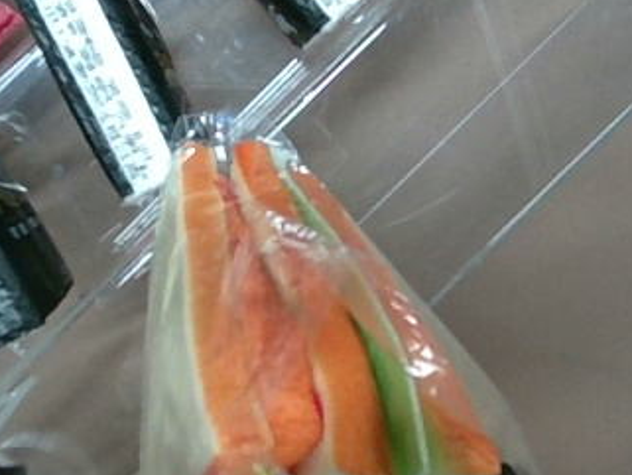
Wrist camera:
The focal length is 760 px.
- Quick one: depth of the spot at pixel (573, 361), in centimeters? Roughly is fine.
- 40 cm
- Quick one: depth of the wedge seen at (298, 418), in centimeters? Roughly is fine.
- 14 cm
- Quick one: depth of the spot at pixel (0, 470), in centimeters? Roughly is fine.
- 13 cm
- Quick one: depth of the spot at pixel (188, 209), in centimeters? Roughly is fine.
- 18 cm
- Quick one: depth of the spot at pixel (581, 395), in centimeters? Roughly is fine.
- 41 cm
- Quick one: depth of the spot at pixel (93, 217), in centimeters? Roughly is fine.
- 36 cm
